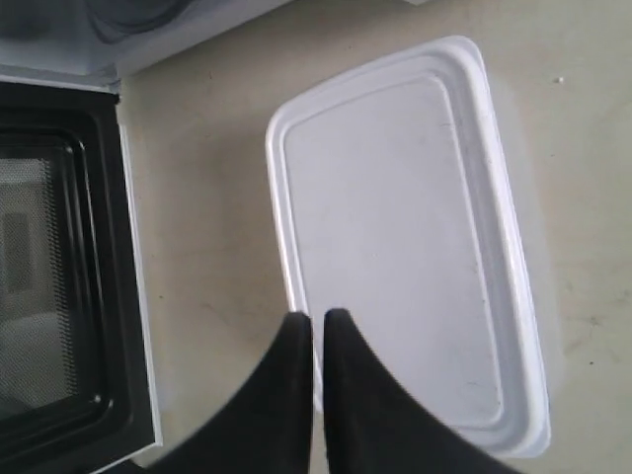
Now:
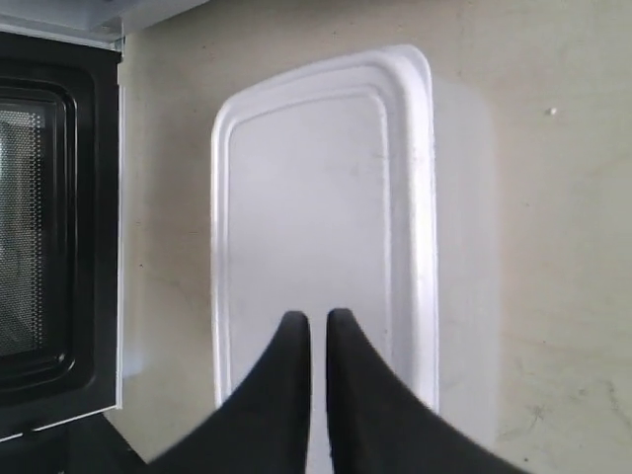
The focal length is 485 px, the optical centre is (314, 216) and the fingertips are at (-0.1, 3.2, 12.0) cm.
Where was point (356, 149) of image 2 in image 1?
[422, 123]
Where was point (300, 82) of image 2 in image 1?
[356, 80]
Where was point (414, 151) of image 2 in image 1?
[481, 112]
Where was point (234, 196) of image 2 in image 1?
[295, 191]
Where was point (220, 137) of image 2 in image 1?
[274, 142]
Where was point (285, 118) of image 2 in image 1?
[343, 113]
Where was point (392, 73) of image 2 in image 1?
[450, 56]
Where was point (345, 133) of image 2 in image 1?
[408, 113]
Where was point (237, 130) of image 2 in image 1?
[291, 133]
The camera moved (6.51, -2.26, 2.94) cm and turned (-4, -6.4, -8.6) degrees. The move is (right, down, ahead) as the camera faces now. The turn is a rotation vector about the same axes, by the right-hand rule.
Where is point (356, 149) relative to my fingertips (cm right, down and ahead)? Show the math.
Match in image 1: (422, 123)
Lens distortion: small
Corrected for the turn = (422, 123) rotated by (4, 6.4, 8.6) degrees = (499, 106)
Disparity in x = 499 - 356 = 143 px
Pixels from centre = 499 - 314 = 185 px
Depth = (focal length · move right - pixels from centre · move ahead) / disparity = (485 · 6.51 - 185 · 2.94) / 143 = (3157.35 - 543.9) / 143 = 2613.45 / 143 = 18.3 cm
Right of the camera = (x - centre x) · depth / focal length = (356 - 314) · 18.3 / 485 = 1.6 cm
Down from the camera = (y - centre y) · depth / focal length = (149 - 216) · 18.3 / 485 = -2.5 cm
Offset = (right, down, depth) - fingertips = (1.6, -2.5, 18.3) - (-0.1, 3.2, 12.0) = (1.7, -5.7, 6.3) cm
Between the fingers? no
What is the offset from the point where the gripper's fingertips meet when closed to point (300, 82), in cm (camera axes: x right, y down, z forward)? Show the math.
Match in image 1: (356, 80)
Lens distortion: small
Corrected for the turn = (356, 80) rotated by (4, 6.4, 8.6) degrees = (436, 52)
Disparity in x = 436 - 300 = 136 px
Pixels from centre = 436 - 314 = 122 px
Depth = (focal length · move right - pixels from centre · move ahead) / disparity = (485 · 6.51 - 122 · 2.94) / 136 = (3157.35 - 358.68) / 136 = 2798.67 / 136 = 20.6 cm
Right of the camera = (x - centre x) · depth / focal length = (300 - 314) · 20.6 / 485 = -0.6 cm
Down from the camera = (y - centre y) · depth / focal length = (82 - 216) · 20.6 / 485 = -5.7 cm
Offset = (right, down, depth) - fingertips = (-0.6, -5.7, 20.6) - (-0.1, 3.2, 12.0) = (-0.5, -8.9, 8.6) cm
Between the fingers? no
